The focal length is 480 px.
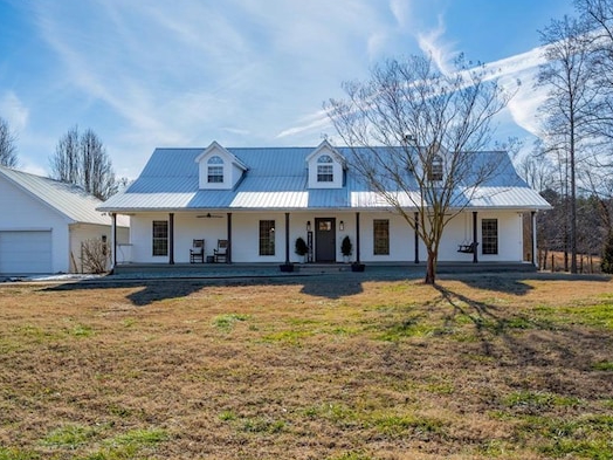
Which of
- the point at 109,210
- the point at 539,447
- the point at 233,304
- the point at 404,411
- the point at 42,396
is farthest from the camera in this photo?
the point at 109,210

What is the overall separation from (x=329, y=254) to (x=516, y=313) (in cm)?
1222

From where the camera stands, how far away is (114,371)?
19.4 ft

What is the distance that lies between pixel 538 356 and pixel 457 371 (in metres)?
1.23

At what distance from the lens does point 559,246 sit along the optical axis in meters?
32.2

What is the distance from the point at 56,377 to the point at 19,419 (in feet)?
3.79

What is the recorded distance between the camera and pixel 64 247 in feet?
72.0

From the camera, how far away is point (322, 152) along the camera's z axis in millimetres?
21060

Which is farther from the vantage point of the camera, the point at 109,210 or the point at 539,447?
the point at 109,210

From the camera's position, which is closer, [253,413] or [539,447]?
[539,447]

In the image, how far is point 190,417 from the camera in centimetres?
449

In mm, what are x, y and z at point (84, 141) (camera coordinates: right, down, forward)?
(-19585, -7870, 43670)

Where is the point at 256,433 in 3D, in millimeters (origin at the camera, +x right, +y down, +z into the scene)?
(-421, 1735, 4101)

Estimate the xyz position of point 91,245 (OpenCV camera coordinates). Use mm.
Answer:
(-10061, 718, 23096)

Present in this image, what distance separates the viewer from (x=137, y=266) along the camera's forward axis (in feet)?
64.7

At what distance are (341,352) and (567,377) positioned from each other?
272cm

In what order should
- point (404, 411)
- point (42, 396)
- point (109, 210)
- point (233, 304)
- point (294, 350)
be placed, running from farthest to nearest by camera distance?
point (109, 210)
point (233, 304)
point (294, 350)
point (42, 396)
point (404, 411)

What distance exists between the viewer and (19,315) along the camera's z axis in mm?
9781

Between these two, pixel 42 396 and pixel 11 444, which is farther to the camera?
pixel 42 396

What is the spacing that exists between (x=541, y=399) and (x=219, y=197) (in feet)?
56.4

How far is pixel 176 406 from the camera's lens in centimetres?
477

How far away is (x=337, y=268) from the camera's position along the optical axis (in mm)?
18697

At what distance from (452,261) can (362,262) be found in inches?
146
